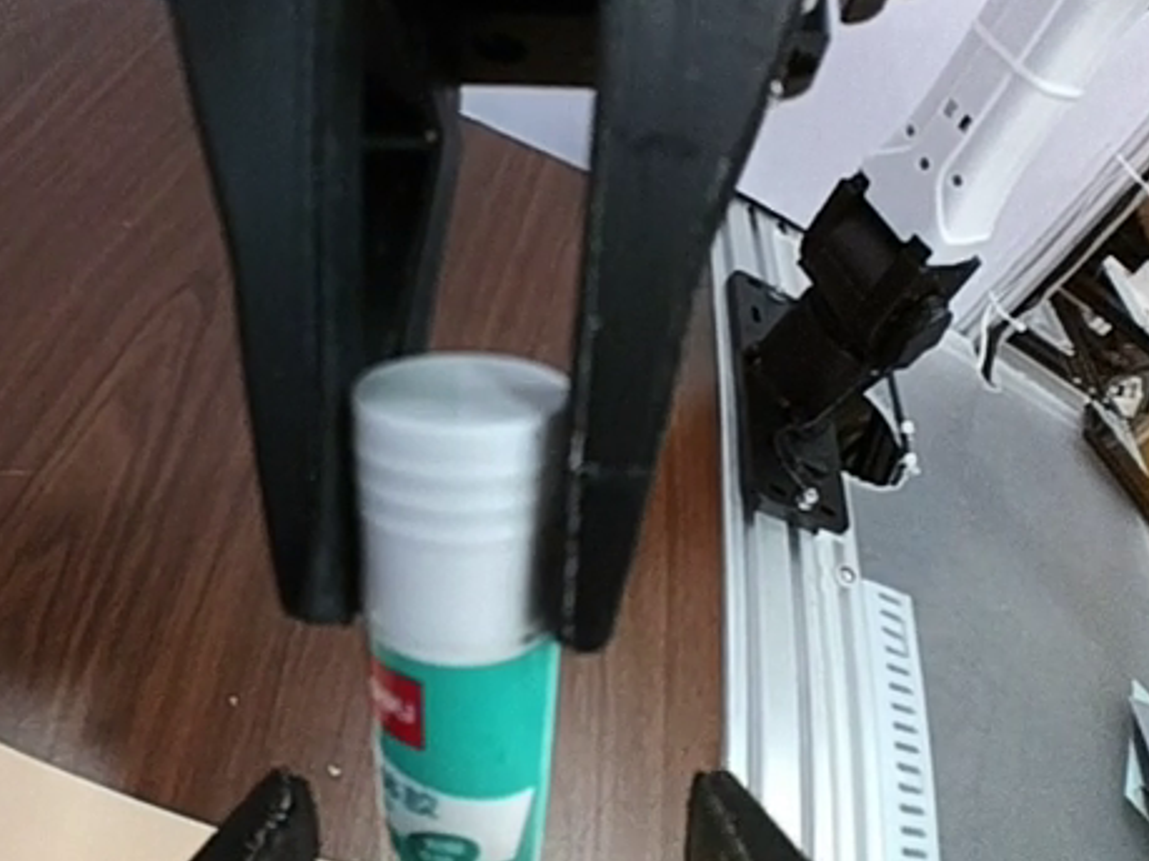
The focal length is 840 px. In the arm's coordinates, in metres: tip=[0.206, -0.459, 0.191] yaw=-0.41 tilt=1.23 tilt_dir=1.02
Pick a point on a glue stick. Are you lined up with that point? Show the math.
Glue stick: at (456, 431)
Going straight down, the gripper lands at: (502, 812)
Offset right in the picture ≈ -0.025 m
Offset up in the picture ≈ 0.014 m
Picture right, in the arm's axes = (cos(yaw), sin(yaw)) = (cos(-0.41), sin(-0.41)) = (0.917, -0.399)
Picture up, in the arm's axes = (-sin(yaw), cos(yaw)) = (0.399, 0.917)
Move = offset right * picture right + offset up * picture up = -0.025 * (0.917, -0.399) + 0.014 * (0.399, 0.917) = (-0.017, 0.023) m
Goal = tip + move = (0.206, -0.459) + (-0.017, 0.023) = (0.189, -0.436) m
Length of the move = sqrt((-0.017)^2 + 0.023^2) = 0.029 m
Lined up (within 0.02 m)? 0.029 >= 0.02, so no
